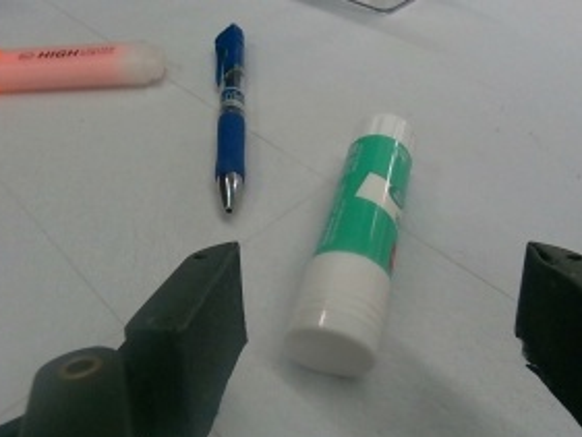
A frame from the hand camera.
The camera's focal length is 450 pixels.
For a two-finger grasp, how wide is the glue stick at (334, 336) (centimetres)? roughly 2.2 cm
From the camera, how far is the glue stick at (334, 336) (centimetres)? roughly 11.3 cm
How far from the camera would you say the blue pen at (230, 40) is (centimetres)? roughly 23.8 cm
